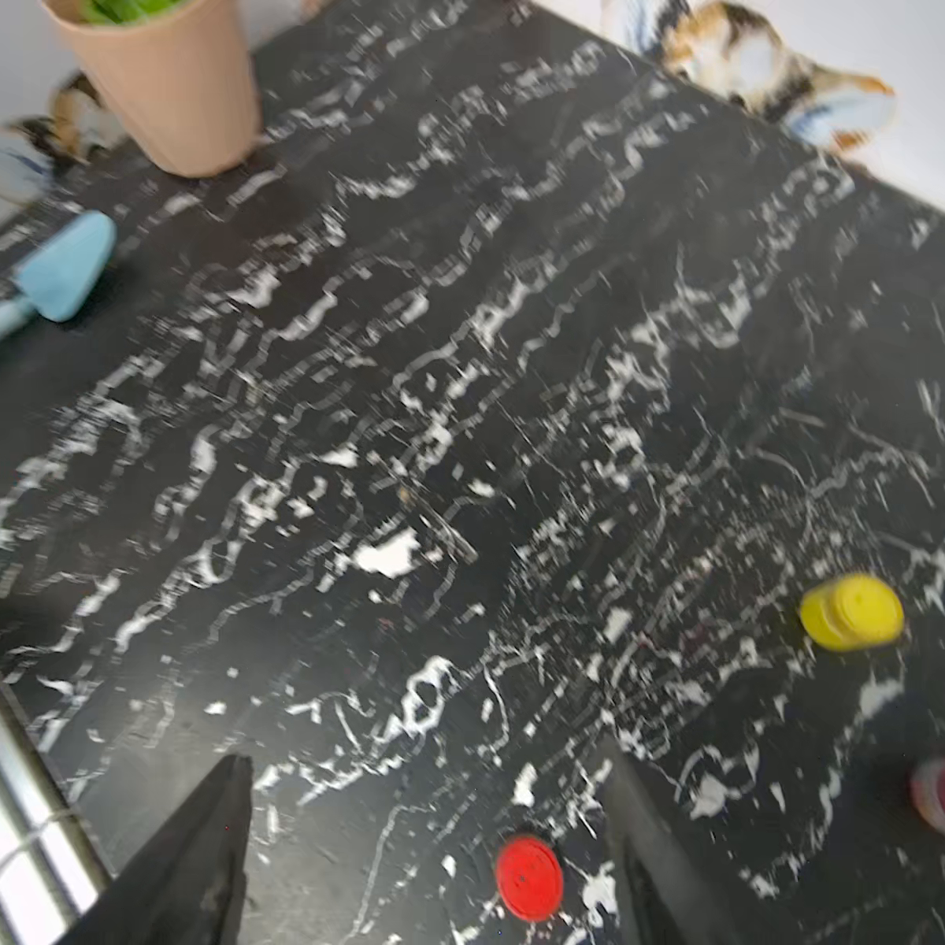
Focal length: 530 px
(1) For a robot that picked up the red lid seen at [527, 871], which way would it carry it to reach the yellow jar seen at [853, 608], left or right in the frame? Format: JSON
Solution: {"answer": "right"}
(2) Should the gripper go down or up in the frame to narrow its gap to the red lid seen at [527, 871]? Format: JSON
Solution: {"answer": "down"}
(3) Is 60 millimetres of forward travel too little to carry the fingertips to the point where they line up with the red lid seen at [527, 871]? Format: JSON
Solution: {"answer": true}
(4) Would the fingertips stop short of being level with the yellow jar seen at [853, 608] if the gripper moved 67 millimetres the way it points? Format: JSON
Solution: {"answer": true}
